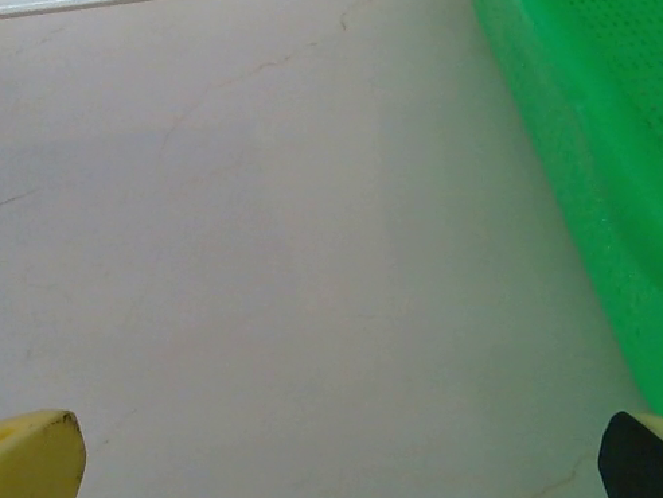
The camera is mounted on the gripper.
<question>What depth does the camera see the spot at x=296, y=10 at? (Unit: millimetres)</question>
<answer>Roughly 369 mm.</answer>
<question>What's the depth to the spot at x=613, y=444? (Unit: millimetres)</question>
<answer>That's 90 mm.</answer>
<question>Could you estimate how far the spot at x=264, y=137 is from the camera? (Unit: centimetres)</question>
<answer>Maybe 27.4 cm.</answer>
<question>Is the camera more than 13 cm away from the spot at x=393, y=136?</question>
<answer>Yes.</answer>
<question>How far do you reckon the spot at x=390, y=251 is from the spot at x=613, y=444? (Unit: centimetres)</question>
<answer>Best guess: 13.2 cm.</answer>
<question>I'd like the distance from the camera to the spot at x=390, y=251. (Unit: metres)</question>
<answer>About 0.215 m.</answer>
